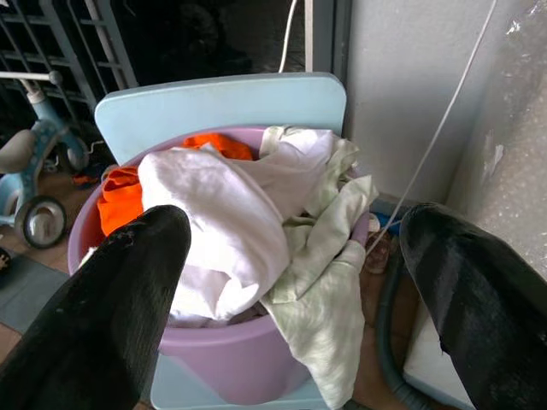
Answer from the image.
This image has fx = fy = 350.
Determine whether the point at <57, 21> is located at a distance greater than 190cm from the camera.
No
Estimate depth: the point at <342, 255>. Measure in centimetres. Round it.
Roughly 32cm
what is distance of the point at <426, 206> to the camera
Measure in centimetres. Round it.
Roughly 10cm
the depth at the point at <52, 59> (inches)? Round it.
Roughly 46in
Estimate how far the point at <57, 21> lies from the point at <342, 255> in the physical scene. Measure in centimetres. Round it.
Roughly 117cm
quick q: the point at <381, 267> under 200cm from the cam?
Yes
